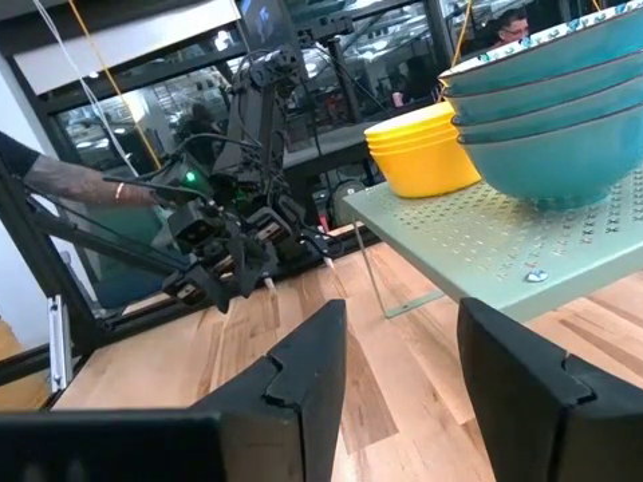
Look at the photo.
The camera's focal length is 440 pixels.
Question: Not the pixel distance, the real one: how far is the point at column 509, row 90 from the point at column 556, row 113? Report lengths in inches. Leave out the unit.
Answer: 1.0

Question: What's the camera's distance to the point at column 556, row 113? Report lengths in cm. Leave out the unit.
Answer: 19.8

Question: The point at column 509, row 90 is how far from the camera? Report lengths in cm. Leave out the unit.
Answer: 20.4

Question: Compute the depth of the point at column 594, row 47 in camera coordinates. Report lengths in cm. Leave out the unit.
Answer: 18.3

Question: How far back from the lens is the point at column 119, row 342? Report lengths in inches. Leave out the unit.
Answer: 29.5

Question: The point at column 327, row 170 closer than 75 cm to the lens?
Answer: no

